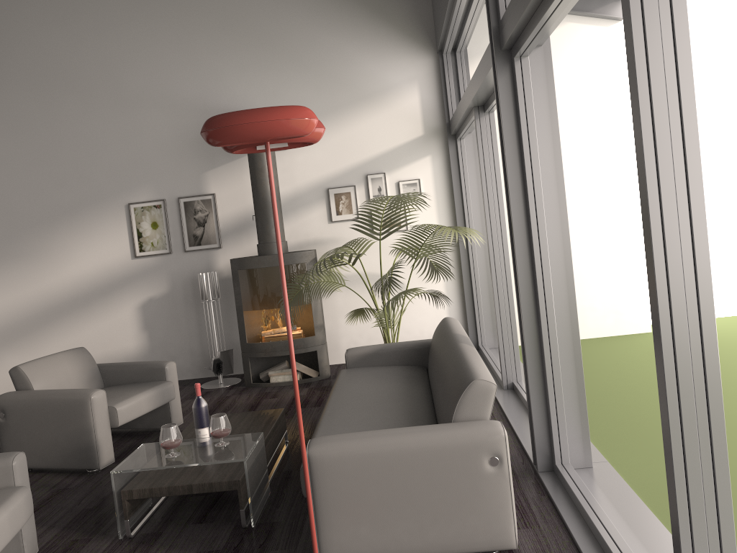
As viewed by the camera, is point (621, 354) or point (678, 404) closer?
point (678, 404)

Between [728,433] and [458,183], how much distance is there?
3495 mm

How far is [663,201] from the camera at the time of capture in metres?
1.70

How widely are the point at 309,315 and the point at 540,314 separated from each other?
3393 mm

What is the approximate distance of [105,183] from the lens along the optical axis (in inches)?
265

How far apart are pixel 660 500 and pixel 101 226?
5.83m

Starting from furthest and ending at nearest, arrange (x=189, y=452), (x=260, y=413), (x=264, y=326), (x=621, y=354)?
(x=264, y=326), (x=621, y=354), (x=260, y=413), (x=189, y=452)

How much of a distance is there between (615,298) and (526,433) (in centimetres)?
308

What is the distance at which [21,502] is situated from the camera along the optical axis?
9.18 ft

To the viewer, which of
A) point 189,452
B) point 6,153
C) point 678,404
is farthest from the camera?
point 6,153

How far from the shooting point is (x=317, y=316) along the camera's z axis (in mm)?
6067

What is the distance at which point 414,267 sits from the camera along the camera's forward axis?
6.62 meters

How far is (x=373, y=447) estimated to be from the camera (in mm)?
2599

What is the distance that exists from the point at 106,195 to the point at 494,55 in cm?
483

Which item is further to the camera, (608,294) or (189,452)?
(608,294)

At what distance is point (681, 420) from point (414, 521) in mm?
1266

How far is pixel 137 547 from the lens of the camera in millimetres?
3061

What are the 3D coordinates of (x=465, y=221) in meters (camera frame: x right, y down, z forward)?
(0.98, -0.31, 6.44)

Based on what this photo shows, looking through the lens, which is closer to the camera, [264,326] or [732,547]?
[732,547]

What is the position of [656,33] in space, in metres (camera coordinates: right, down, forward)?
(0.76, -0.57, 1.68)

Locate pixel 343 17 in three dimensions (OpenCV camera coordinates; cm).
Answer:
(-25, -240, 653)

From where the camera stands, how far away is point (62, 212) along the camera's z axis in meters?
6.77

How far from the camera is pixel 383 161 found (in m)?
6.58
